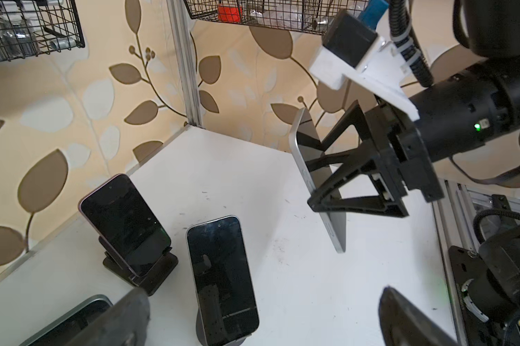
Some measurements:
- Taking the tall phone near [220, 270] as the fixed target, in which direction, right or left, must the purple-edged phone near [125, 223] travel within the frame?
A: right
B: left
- A
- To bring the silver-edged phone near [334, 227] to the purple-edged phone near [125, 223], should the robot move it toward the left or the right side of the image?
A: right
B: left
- B
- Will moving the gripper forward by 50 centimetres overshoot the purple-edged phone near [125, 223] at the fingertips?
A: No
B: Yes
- B
